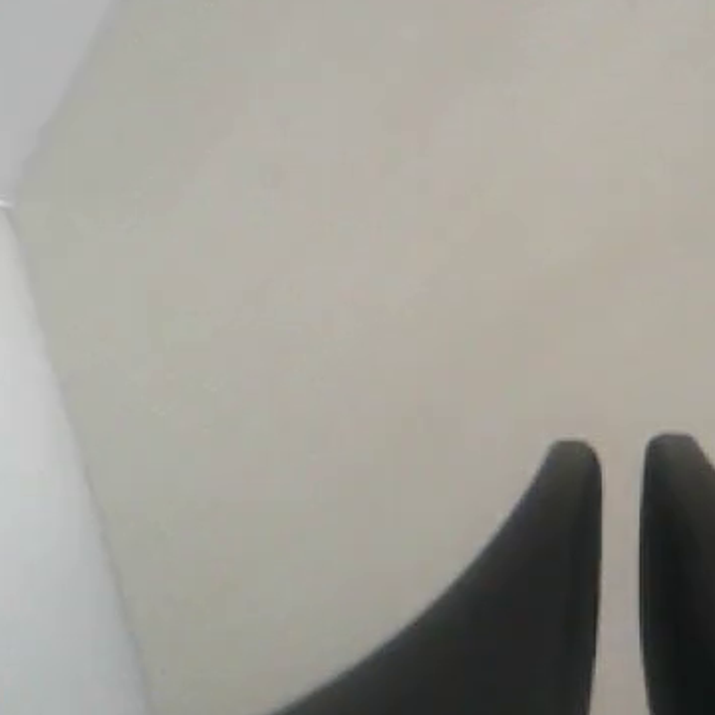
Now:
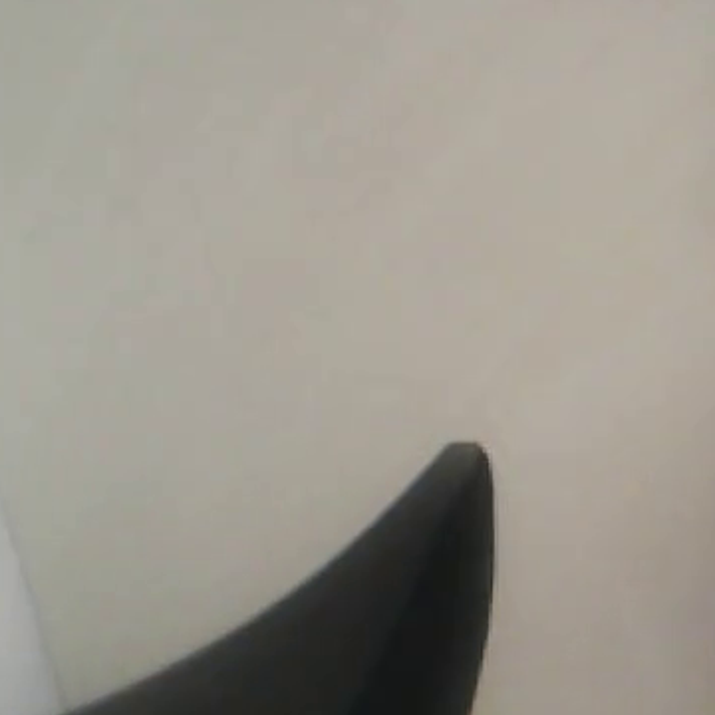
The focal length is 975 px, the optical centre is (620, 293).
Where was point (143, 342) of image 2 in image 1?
[267, 429]
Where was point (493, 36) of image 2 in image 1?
[638, 260]
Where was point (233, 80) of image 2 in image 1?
[379, 222]
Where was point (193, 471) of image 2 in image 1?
[309, 556]
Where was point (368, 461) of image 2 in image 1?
hidden
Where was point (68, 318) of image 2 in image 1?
[190, 387]
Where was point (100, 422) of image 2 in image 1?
[216, 488]
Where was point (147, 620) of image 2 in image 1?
[251, 675]
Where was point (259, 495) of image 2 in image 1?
[373, 593]
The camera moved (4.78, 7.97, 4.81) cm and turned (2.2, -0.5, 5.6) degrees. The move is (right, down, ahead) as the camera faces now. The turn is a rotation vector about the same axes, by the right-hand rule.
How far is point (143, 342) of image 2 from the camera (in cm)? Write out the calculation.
Same point in image 1: (267, 429)
Lens distortion: small
Without the rotation = (267, 429) rotated by (-2.2, 0.5, -5.6) degrees = (291, 500)
Parallax in y = 500 - 342 = 158 px
Pixels from centre = 500 - 293 = 207 px
Depth = (focal length * move down - pixels from centre * move ahead) / parallax = (975 * 7.97 - 207 * 4.81) / 158 = (7770.75 - 995.67) / 158 = 6775.08 / 158 = 42.9 cm
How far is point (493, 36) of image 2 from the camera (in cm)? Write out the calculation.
Same point in image 1: (638, 260)
Lens distortion: small
Without the rotation = (638, 260) rotated by (-2.2, 0.5, -5.6) degrees = (645, 295)
Parallax in y = 295 - 36 = 259 px
Pixels from centre = 295 - 293 = 2 px
Depth = (focal length * move down - pixels from centre * move ahead) / parallax = (975 * 7.97 - 2 * 4.81) / 259 = (7770.75 - 9.62) / 259 = 7761.13 / 259 = 30.0 cm
